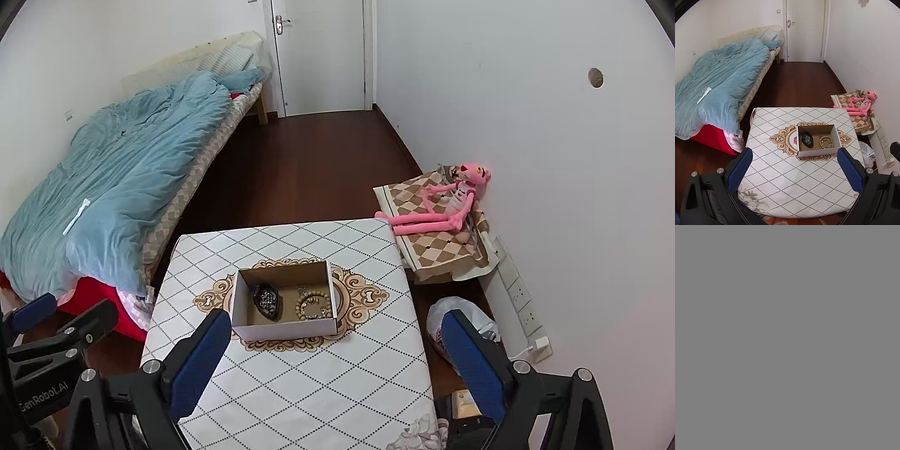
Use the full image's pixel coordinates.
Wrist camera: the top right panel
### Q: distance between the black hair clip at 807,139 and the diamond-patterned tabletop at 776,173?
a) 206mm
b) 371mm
a) 206mm

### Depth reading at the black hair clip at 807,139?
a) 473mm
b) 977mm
a) 473mm

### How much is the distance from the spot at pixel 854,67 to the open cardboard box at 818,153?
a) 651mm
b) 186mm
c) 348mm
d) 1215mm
d) 1215mm

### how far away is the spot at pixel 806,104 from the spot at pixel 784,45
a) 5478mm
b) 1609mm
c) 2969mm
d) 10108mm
b) 1609mm

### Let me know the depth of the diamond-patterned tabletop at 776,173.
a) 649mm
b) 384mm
b) 384mm

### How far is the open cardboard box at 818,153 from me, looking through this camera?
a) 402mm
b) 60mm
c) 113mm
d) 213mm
a) 402mm

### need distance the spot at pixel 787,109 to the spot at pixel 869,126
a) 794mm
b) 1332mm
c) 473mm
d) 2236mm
a) 794mm

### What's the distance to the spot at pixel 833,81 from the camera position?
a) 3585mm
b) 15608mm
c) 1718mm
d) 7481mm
c) 1718mm

